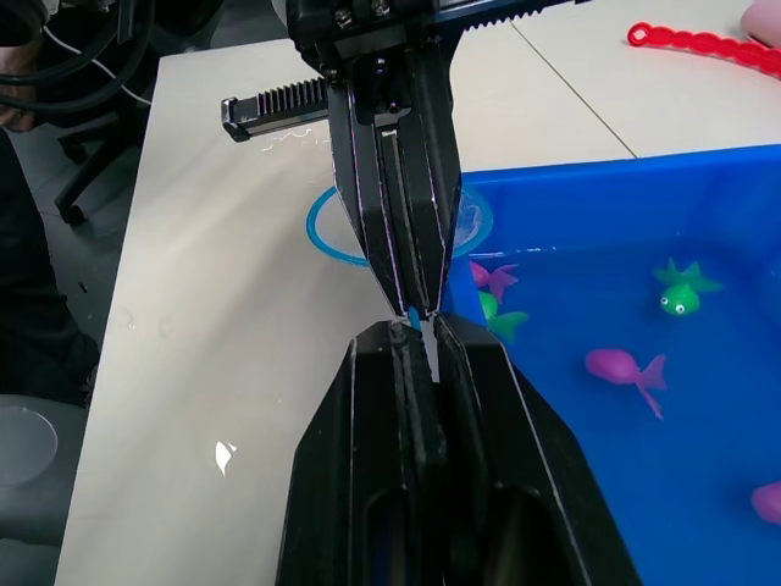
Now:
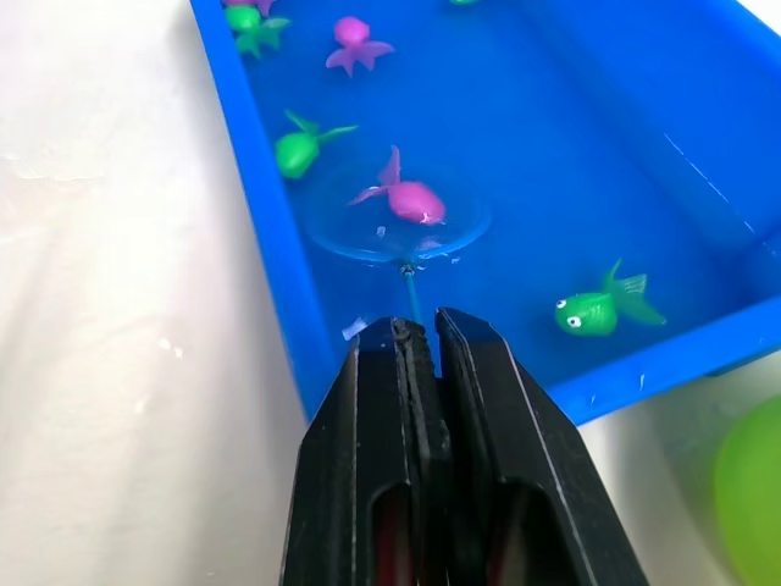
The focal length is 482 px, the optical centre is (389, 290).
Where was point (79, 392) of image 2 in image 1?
out of view
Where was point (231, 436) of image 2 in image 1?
out of view
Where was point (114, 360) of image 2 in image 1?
out of view
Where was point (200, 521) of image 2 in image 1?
out of view
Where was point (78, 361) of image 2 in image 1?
out of view
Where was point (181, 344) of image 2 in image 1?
out of view
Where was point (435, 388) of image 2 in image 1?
on the gripper
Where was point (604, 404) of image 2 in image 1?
out of view
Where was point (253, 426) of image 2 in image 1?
out of view
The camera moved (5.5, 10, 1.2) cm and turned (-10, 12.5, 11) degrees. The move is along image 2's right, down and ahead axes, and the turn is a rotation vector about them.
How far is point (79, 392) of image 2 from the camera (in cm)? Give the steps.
Same point in image 1: out of view, so can't triangulate
Estimated depth ≈ 18.6 cm
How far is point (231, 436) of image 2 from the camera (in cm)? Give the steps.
Same point in image 1: out of view, so can't triangulate
Estimated depth ≈ 17.4 cm
